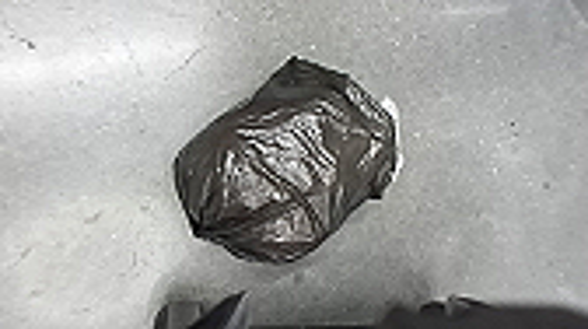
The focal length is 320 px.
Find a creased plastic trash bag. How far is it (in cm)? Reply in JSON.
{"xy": [271, 166], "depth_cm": 42.4}
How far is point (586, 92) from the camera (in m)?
1.090
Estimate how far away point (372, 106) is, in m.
0.474
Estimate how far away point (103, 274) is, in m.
0.557
